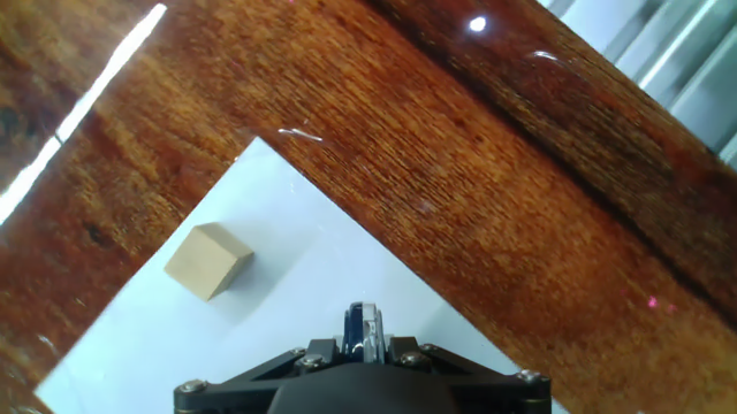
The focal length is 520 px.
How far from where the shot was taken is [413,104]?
30.0cm

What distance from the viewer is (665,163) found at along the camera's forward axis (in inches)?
11.53

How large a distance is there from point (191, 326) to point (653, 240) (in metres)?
0.273

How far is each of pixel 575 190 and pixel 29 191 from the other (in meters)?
0.324

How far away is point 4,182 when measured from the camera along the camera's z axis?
12.54 inches

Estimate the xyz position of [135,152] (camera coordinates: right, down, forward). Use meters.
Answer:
(-0.142, -0.030, 0.312)

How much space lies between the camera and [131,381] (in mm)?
318

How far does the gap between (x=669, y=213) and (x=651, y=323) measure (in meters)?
0.063

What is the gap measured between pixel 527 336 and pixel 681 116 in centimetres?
15.0

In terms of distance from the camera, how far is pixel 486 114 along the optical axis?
0.298 meters

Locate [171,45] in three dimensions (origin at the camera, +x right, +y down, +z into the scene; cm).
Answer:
(-11.9, -9.3, 30.8)

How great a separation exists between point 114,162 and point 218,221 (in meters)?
0.072

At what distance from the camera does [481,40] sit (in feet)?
0.972

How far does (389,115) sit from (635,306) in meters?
0.177

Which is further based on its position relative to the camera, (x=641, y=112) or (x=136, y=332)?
(x=136, y=332)

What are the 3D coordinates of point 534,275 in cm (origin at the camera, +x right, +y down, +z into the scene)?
(9.3, 4.2, 29.9)

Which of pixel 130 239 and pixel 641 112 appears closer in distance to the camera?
pixel 641 112

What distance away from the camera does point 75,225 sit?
0.317m

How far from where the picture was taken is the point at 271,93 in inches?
12.03

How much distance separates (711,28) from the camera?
11.40 inches
